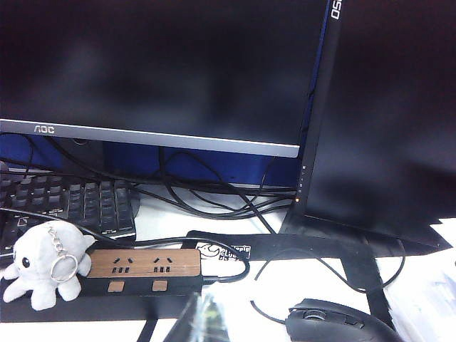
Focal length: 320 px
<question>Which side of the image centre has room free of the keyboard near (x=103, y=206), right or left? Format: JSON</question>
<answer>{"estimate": "right"}</answer>
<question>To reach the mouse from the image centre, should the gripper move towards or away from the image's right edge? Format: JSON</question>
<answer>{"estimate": "towards"}</answer>
